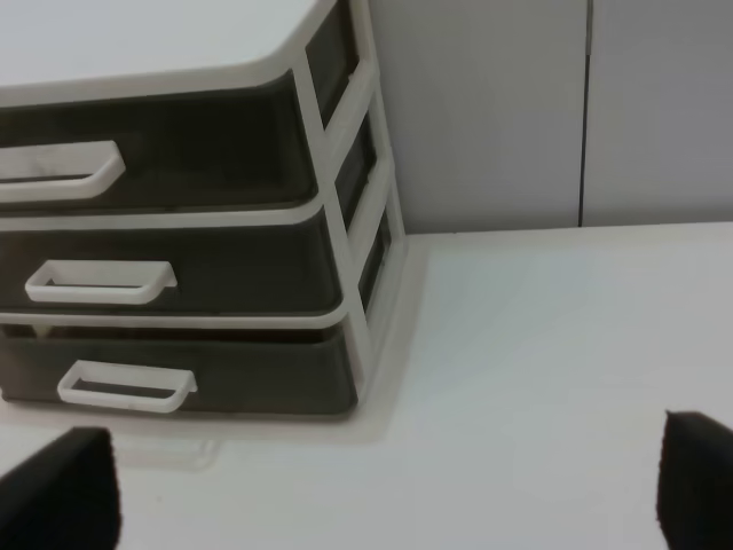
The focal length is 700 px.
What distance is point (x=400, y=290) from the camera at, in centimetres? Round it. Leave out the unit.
67
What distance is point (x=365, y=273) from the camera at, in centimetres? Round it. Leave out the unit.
60
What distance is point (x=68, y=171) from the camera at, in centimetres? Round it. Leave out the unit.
45
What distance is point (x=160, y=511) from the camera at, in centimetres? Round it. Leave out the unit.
50
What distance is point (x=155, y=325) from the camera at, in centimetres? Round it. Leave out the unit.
52
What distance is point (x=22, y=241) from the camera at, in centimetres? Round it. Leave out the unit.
50
